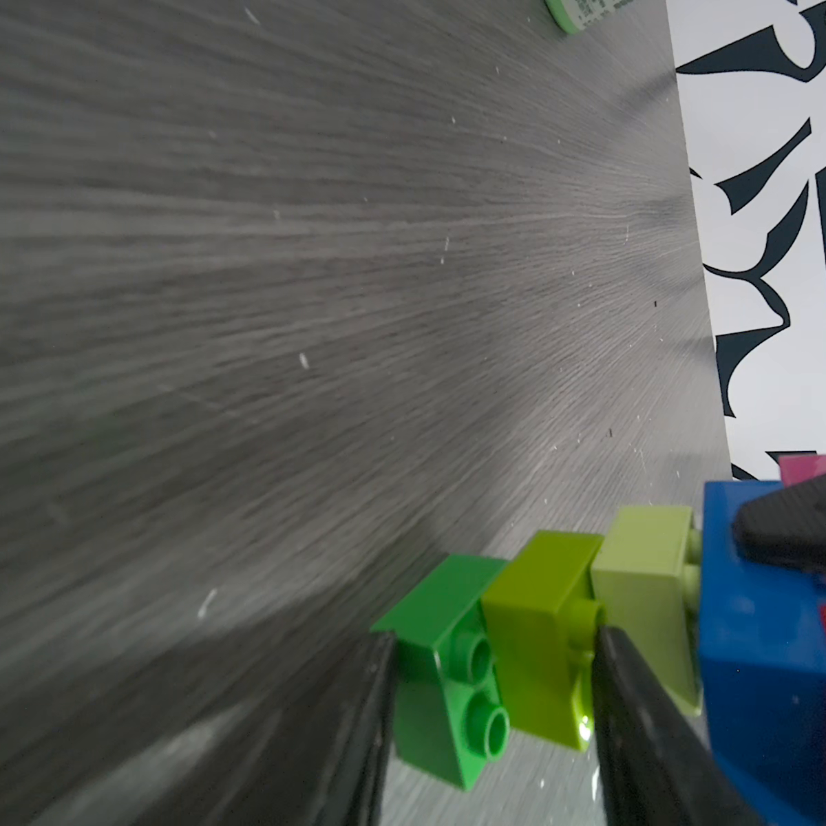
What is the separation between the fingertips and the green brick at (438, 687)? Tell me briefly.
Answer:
Straight-line range from the fingertips to the green brick at (438, 687): 0.017m.
